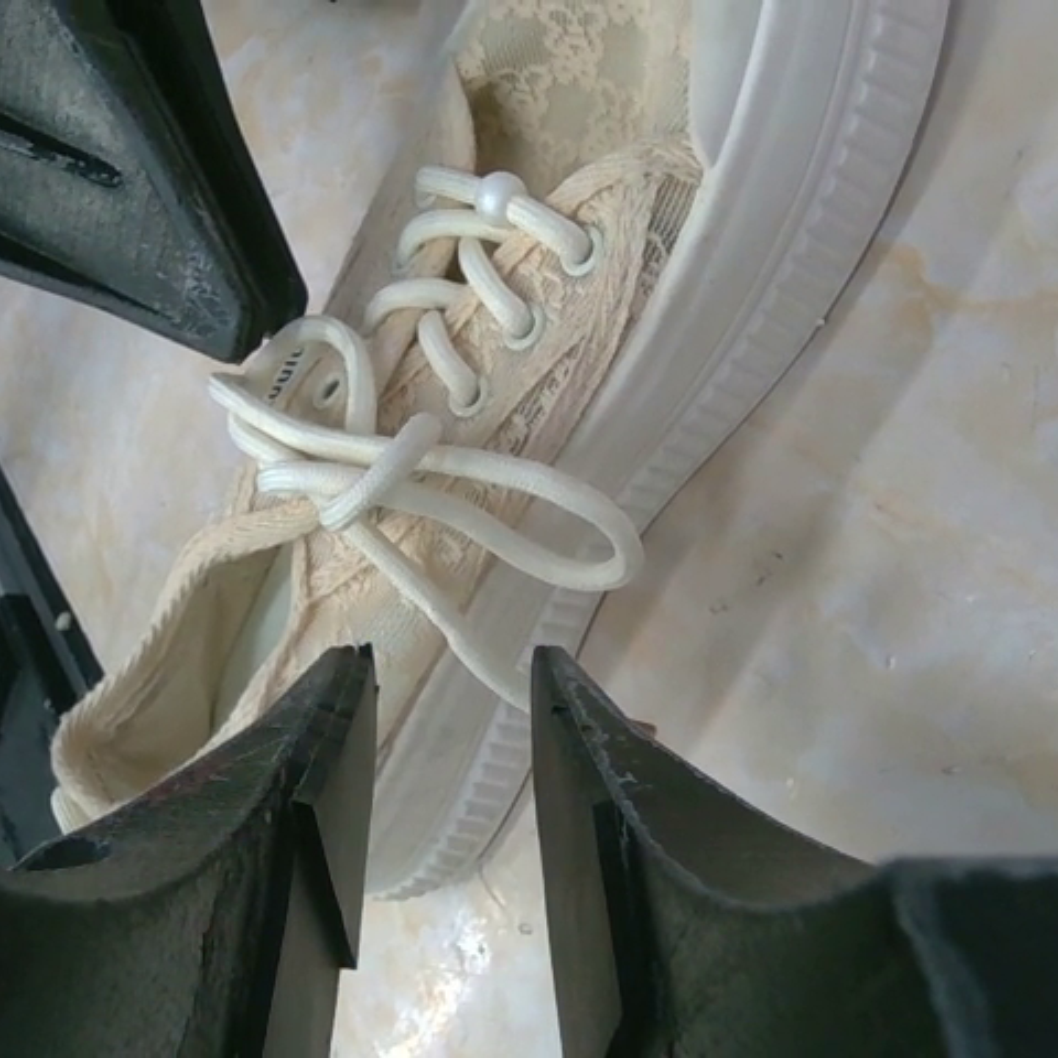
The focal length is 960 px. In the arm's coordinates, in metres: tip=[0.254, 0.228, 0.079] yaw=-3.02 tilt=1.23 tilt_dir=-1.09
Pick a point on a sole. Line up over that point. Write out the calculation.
Sole: at (845, 56)
Going straight down, the gripper lands at: (682, 683)
Offset right in the picture: about 0.058 m
Offset up in the picture: about 0.096 m
Picture right, in the arm's axes = (cos(yaw), sin(yaw)) = (cos(-3.02), sin(-3.02)) = (-0.993, -0.121)
Picture up, in the arm's axes = (-sin(yaw), cos(yaw)) = (0.121, -0.993)
Move = offset right * picture right + offset up * picture up = 0.058 * (-0.993, -0.121) + 0.096 * (0.121, -0.993) = (-0.046, -0.102) m
Goal = tip + move = (0.254, 0.228) + (-0.046, -0.102) = (0.208, 0.126) m
Length of the move = sqrt((-0.046)^2 + (-0.102)^2) = 0.112 m
Lined up to begin with (within 0.02 m)? 0.112 >= 0.02, so no
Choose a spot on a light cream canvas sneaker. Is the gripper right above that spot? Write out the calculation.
Light cream canvas sneaker: at (631, 203)
Going straight down, the gripper lands at: (682, 683)
Offset right in the picture: about 0.027 m (measured parallel to the ground, though from here the point appears left of the landing spot)
Offset up in the picture: about 0.075 m
Picture right, in the arm's axes = (cos(yaw), sin(yaw)) = (cos(-3.02), sin(-3.02)) = (-0.993, -0.121)
Picture up, in the arm's axes = (-sin(yaw), cos(yaw)) = (0.121, -0.993)
Move = offset right * picture right + offset up * picture up = 0.027 * (-0.993, -0.121) + 0.075 * (0.121, -0.993) = (-0.018, -0.078) m
Goal = tip + move = (0.254, 0.228) + (-0.018, -0.078) = (0.236, 0.150) m
Length of the move = sqrt((-0.018)^2 + (-0.078)^2) = 0.080 m
Lined up (within 0.02 m)? 0.080 >= 0.02, so no
